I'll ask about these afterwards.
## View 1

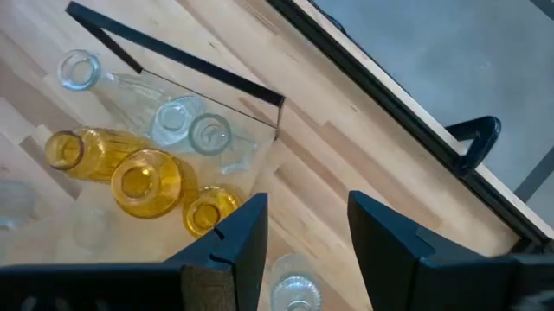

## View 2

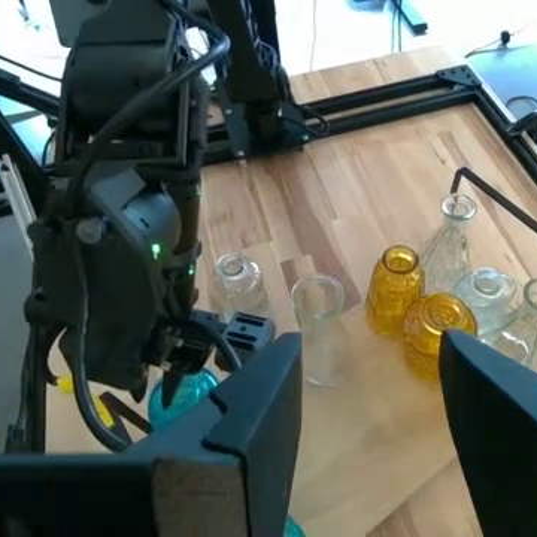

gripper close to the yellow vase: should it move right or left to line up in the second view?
Right.

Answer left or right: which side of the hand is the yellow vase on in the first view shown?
Left.

